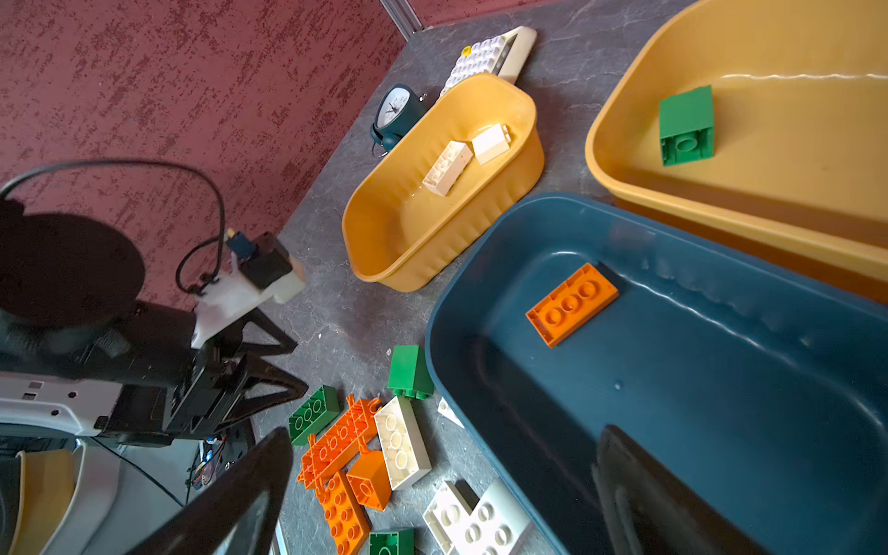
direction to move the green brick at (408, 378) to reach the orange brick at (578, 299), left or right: right
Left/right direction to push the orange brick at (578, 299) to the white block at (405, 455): left.
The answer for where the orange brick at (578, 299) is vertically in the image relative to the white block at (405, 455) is up.
